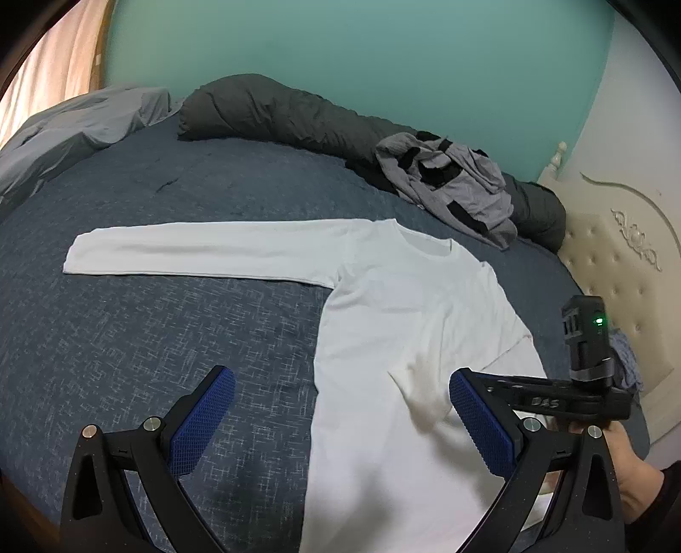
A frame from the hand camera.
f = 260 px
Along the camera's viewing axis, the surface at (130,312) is 9.8 inches out.
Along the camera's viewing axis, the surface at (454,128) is 40.6 inches out.
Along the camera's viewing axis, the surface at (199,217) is 16.5 inches out.
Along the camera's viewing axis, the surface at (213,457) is 7.5 inches out.
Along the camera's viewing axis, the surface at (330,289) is 15.5 inches out.
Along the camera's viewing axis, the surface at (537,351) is 18.4 inches out.
